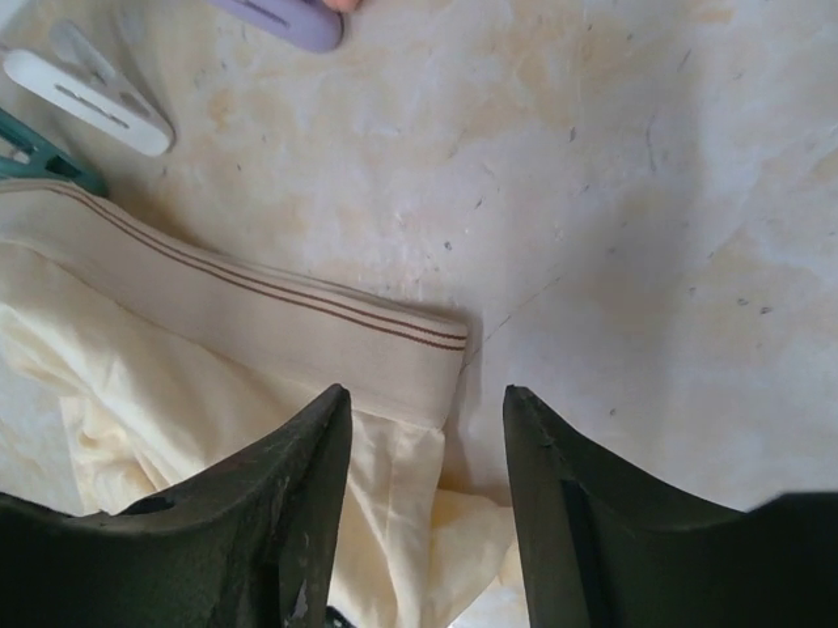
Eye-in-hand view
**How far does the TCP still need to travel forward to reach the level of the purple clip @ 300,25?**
about 9.9 centimetres

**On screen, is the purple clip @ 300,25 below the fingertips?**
no

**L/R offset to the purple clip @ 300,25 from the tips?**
4.0 centimetres left

